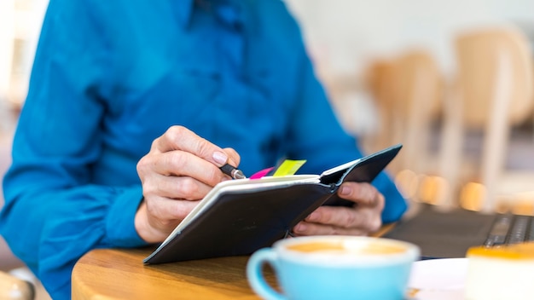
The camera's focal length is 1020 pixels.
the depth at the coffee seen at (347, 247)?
About 28.1 in.
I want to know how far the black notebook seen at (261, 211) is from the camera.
About 32.7 in.
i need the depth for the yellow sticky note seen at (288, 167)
About 34.5 in.
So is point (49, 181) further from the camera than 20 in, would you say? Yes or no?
Yes.
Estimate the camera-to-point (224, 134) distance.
About 48.2 in.
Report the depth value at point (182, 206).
About 35.4 in.
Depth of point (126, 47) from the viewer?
About 45.2 in.
